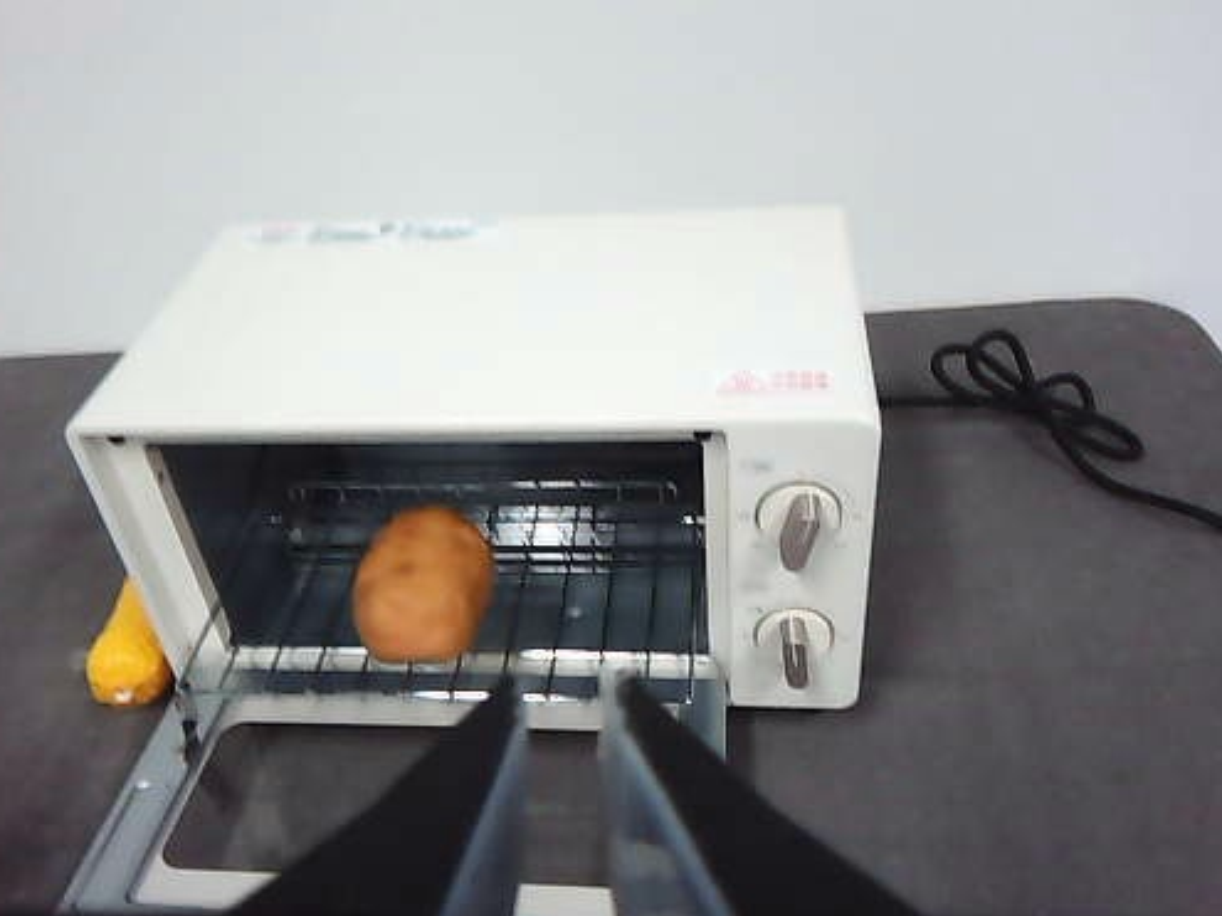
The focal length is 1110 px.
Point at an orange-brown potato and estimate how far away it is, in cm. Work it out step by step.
Location: (423, 583)
Opposite edges: (423, 507), (423, 662)
Apparent size = 662 - 507 = 155 px
Real size ~ 7.5 cm
Depth = focal length * real size / apparent size = 1110 * 7.5 / 155 = 53.7 cm
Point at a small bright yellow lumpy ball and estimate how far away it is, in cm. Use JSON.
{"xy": [124, 650], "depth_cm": 62.3}
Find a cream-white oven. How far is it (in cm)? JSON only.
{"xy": [536, 304], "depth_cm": 55.7}
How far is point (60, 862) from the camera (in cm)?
55.8
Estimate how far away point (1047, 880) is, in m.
0.515
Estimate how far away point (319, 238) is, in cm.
64.0
